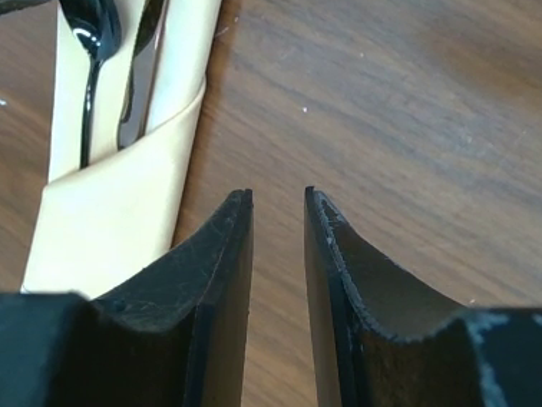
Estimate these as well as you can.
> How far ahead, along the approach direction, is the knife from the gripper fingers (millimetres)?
about 124mm
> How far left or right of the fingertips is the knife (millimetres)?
left by 67mm
